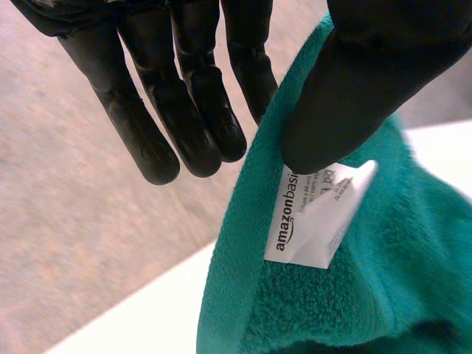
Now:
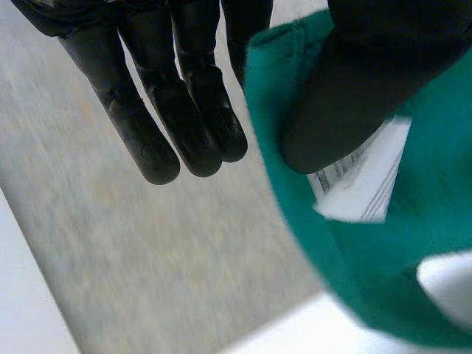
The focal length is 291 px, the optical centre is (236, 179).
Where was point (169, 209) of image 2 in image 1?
[14, 199]
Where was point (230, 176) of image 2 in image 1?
[83, 165]
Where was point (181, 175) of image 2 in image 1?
[27, 165]
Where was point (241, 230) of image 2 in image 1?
[95, 216]
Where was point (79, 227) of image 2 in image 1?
out of view
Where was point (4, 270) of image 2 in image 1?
out of view
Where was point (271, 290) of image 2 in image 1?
[127, 269]
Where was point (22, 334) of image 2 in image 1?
out of view
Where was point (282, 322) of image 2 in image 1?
[135, 296]
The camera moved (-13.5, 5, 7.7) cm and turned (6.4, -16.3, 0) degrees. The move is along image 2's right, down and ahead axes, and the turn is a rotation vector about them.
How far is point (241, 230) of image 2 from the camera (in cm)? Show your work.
Same point in image 1: (95, 216)
Lens distortion: small
Without the rotation = (95, 216) rotated by (-6.4, 16.3, 0) degrees = (185, 245)
Disparity in x = 185 − 241 = -56 px
Pixels from centre = 185 − 236 = -51 px
Depth = (focal length × move right − pixels from centre × move ahead) / disparity = (291 × (-13.5) − (-51) × 7.7) / (-56) = (-3928.5 − (-392.7)) / (-56) = -3535.8 / (-56) = 63.1 cm
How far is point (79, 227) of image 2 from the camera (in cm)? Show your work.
Same point in image 1: out of view, so can't triangulate
Estimated depth ≈ 60.1 cm
